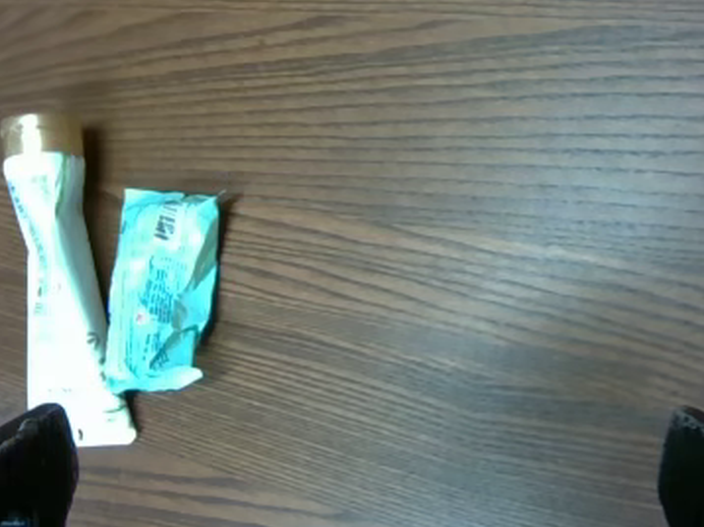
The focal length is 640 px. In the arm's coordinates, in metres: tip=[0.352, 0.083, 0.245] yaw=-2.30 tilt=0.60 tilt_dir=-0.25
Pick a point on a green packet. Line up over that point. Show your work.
Green packet: pixel (166, 250)
Spot straight below the gripper: (512, 317)
Gap right in the picture ≈ -0.190 m
Gap up in the picture ≈ 0.035 m
Picture right, in the arm's axes = (cos(yaw), sin(yaw)) = (cos(-2.30), sin(-2.30)) = (-0.666, -0.746)
Picture up, in the arm's axes = (-sin(yaw), cos(yaw)) = (0.746, -0.666)
Move = gap right · picture right + gap up · picture up = -0.190 · (-0.666, -0.746) + 0.035 · (0.746, -0.666) = (0.153, 0.118) m
Target = tip + move = (0.352, 0.083) + (0.153, 0.118) = (0.505, 0.201) m
Length of the move = √(0.153² + 0.118²) = 0.193 m
Already lined up (within 0.02 m)? 0.193 ≥ 0.02, so no
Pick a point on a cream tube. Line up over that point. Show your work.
Cream tube: pixel (44, 164)
Spot straight below the gripper: (512, 317)
Gap right in the picture ≈ -0.275 m
Gap up in the picture ≈ 0.088 m
Picture right, in the arm's axes = (cos(yaw), sin(yaw)) = (cos(-2.30), sin(-2.30)) = (-0.666, -0.746)
Picture up, in the arm's axes = (-sin(yaw), cos(yaw)) = (0.746, -0.666)
Move = gap right · picture right + gap up · picture up = -0.275 · (-0.666, -0.746) + 0.088 · (0.746, -0.666) = (0.249, 0.147) m
Target = tip + move = (0.352, 0.083) + (0.249, 0.147) = (0.601, 0.230) m
Length of the move = √(0.249² + 0.147²) = 0.289 m
Already lined up (within 0.02 m)? 0.289 ≥ 0.02, so no
